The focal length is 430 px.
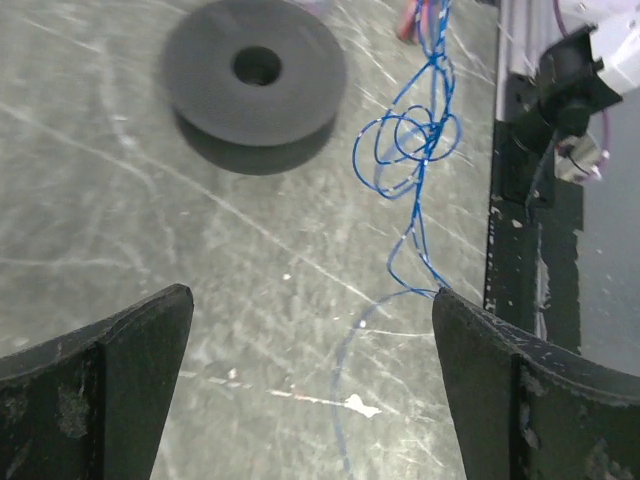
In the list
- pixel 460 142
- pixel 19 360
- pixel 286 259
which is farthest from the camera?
pixel 460 142

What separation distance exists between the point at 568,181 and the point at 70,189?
0.600 metres

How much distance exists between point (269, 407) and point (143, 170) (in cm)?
28.9

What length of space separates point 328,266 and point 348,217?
64 mm

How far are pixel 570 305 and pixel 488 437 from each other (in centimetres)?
47.6

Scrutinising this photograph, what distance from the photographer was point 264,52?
1.596 feet

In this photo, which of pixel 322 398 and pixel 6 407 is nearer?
pixel 6 407

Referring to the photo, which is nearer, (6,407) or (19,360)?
(6,407)

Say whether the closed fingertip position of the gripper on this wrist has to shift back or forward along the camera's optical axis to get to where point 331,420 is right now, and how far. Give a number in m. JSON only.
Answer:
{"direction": "forward", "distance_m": 0.275}

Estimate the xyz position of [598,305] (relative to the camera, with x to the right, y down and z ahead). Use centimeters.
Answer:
(33.2, 7.8, 50.3)

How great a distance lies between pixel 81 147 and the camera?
0.482 meters

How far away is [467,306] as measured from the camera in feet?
0.391

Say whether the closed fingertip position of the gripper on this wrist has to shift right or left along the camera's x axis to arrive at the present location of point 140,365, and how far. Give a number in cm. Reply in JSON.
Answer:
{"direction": "left", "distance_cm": 4.2}

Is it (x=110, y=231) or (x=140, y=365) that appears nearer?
(x=140, y=365)

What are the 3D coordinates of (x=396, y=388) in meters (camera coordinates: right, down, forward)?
(0.079, 0.153, 0.443)

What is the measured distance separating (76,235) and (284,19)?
33.1 cm

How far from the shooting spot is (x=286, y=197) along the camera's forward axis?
49.7cm

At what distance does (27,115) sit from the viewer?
485 millimetres

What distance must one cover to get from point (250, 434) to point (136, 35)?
1.601 ft

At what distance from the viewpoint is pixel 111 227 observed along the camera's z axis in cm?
45.8

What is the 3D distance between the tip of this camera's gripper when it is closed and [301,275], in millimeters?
320

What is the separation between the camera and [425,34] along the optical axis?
0.599 meters

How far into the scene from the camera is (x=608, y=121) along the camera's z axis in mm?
600

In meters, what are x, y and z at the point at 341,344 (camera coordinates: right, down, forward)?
(0.023, 0.109, 0.450)

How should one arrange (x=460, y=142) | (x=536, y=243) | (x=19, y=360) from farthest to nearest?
(x=460, y=142)
(x=536, y=243)
(x=19, y=360)

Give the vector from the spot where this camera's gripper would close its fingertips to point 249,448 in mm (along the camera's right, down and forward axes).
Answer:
(-63, 179, 257)

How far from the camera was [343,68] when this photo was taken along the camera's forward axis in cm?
48.5
